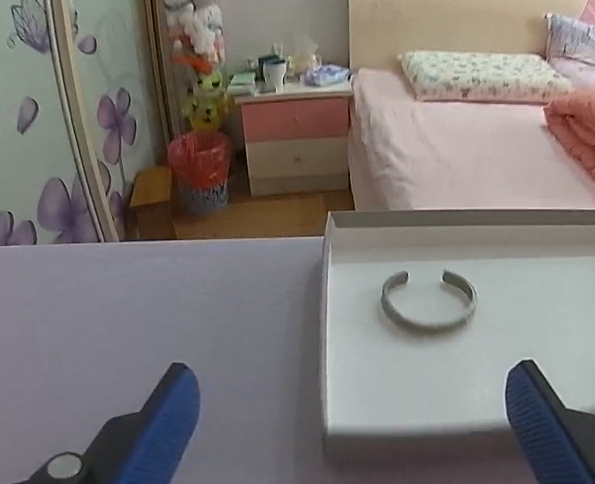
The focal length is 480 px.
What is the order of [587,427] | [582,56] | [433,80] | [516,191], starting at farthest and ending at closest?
[582,56] > [433,80] > [516,191] > [587,427]

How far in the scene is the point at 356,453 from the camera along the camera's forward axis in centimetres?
21.4

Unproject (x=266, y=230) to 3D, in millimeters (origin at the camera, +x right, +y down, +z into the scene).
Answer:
(-116, -43, 1804)

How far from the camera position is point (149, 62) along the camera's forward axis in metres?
1.944

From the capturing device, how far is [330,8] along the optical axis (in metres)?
1.935

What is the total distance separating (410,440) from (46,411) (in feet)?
0.741

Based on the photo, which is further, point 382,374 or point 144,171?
point 144,171

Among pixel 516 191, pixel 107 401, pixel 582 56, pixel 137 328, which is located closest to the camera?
pixel 107 401

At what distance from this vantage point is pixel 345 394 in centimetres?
26.3

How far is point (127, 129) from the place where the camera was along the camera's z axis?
1729 mm

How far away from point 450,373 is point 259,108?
5.600 feet

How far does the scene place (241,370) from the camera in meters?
0.289

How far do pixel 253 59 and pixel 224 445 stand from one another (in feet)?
6.762

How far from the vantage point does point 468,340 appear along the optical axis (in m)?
0.291

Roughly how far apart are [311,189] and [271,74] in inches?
20.17

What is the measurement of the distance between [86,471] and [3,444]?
0.243m

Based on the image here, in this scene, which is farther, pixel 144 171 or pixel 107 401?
pixel 144 171

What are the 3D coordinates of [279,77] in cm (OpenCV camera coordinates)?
(-8.4, -66.6, 185.6)

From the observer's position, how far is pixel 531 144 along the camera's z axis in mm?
1309

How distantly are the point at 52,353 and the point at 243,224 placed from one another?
5.086 ft

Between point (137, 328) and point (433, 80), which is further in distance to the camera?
point (433, 80)

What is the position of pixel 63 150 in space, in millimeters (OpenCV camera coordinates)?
(-707, -272, 1287)

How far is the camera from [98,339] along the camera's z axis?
1.048 feet
